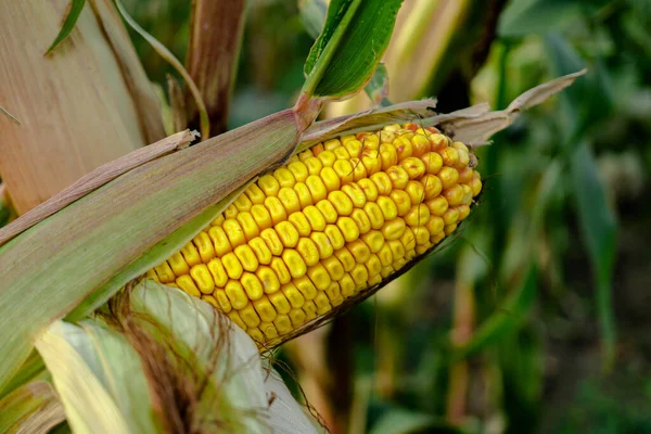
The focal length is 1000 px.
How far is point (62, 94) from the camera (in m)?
0.364
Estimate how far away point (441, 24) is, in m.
0.470
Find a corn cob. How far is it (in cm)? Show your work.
Position in the image: (327, 228)
Edges: (190, 293), (473, 156)
Apparent span = √((473 − 190)² + (293 − 156)²) = 314 px
True span ≈ 11.0 cm
Depth = focal length × true span / apparent span = 1000 × 11.0 / 314 = 35.0 cm
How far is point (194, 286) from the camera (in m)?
0.345
